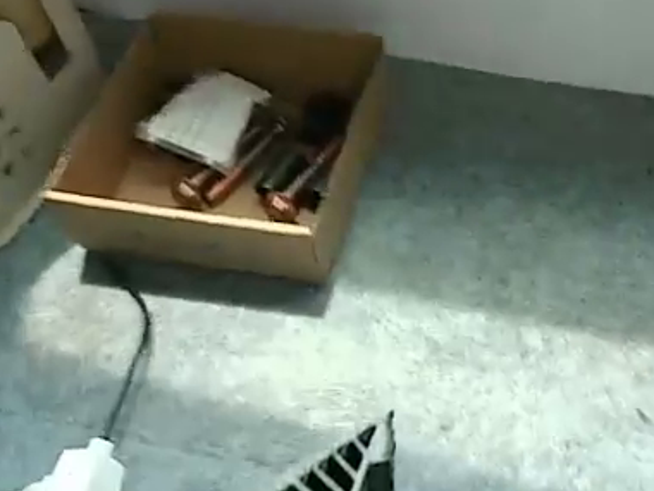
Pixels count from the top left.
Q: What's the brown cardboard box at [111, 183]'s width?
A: The brown cardboard box at [111, 183]: about 159 mm.
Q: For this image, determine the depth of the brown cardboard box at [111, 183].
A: About 460 mm from the camera.
